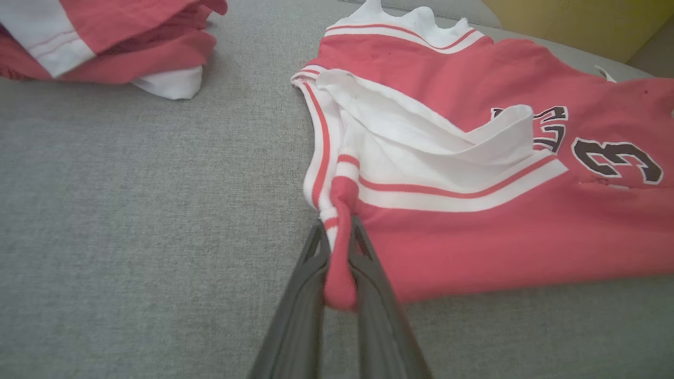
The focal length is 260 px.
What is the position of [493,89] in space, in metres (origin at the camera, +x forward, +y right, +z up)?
(0.202, 0.125, 0.089)

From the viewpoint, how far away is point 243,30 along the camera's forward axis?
22.2cm

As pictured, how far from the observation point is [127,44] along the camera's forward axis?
14.0cm

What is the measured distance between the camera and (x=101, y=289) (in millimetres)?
104

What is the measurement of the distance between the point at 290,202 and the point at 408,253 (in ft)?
0.209

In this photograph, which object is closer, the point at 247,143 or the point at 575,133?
the point at 247,143

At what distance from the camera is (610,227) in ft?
0.489

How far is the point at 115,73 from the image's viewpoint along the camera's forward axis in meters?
0.140

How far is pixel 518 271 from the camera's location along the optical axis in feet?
0.412

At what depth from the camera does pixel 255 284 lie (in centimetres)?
11.6

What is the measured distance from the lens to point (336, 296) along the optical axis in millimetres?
75

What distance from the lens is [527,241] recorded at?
0.135 meters

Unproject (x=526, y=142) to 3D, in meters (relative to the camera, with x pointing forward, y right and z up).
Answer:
(0.148, 0.111, 0.034)

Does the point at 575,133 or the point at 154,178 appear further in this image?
the point at 575,133

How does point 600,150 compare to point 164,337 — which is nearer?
point 164,337

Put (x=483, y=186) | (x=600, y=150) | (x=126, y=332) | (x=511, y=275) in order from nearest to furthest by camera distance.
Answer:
(x=126, y=332) < (x=511, y=275) < (x=483, y=186) < (x=600, y=150)

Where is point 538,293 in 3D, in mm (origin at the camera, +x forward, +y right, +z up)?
(138, 111, -52)

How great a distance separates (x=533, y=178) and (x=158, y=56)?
0.747 ft

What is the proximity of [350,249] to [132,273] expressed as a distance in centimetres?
9.7

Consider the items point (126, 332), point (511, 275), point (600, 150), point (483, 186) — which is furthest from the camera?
point (600, 150)

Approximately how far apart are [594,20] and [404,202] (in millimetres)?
752

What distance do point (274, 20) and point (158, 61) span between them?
145mm

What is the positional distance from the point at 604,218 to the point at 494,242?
0.088 m
